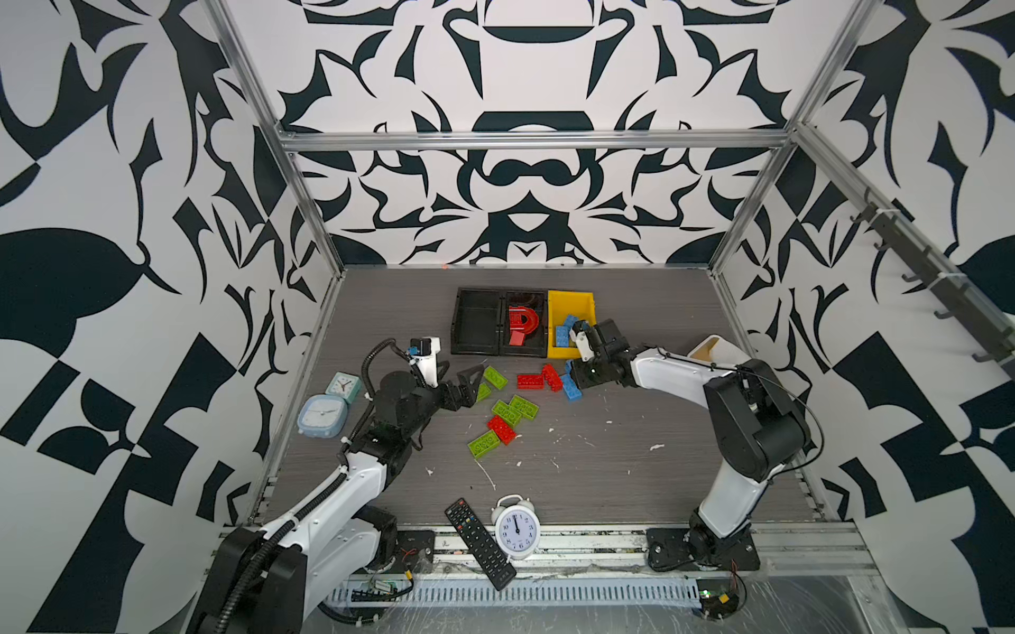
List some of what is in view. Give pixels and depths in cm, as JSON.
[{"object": "red lego flat", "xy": [525, 381], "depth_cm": 97.9}, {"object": "red lego", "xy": [506, 434], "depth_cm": 88.8}, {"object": "white cable duct", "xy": [435, 591], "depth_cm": 71.7}, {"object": "small circuit board", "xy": [713, 604], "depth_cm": 71.9}, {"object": "white twin-bell alarm clock", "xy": [515, 518], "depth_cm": 76.8}, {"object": "small green alarm clock", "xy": [348, 386], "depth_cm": 95.5}]
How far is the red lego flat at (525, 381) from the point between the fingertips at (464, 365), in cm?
20.9
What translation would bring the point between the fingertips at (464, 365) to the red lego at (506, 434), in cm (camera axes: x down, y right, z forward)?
16.1, 8.7, 5.8
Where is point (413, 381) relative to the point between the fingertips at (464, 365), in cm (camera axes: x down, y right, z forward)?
0.2, -6.2, -18.0
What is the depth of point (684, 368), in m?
0.602
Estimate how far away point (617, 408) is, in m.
0.950
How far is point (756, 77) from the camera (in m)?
0.867
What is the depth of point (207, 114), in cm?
74.9
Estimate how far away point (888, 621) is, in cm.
70.6
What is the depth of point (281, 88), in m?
0.876
